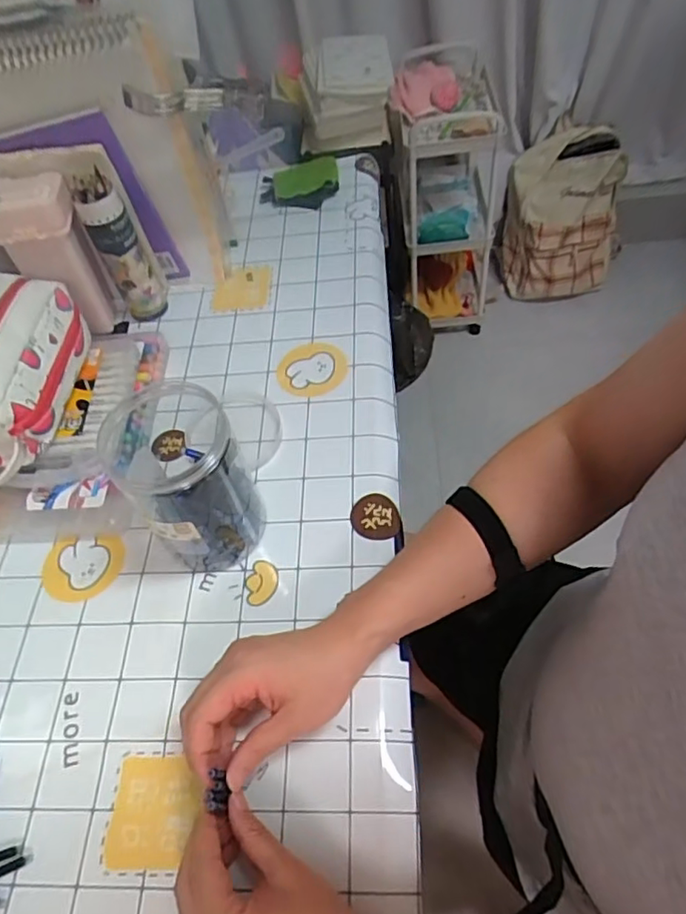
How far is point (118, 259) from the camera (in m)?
0.657
